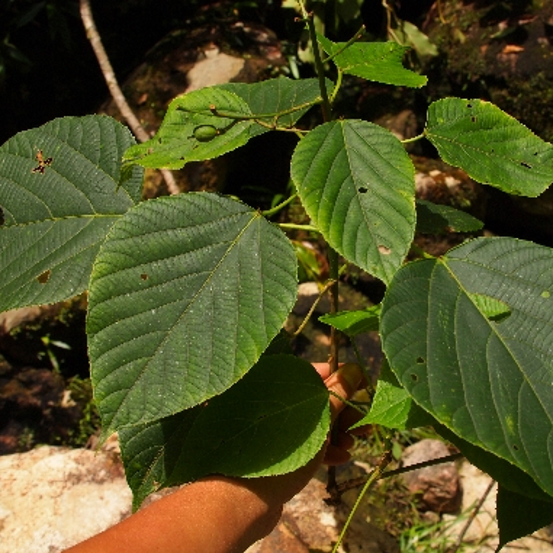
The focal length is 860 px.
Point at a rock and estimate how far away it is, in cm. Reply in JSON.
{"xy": [433, 476], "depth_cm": 106.0}
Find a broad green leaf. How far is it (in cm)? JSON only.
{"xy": [523, 366], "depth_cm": 47.5}
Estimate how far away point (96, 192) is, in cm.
58.6
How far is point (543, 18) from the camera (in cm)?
140.2
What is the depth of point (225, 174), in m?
1.44
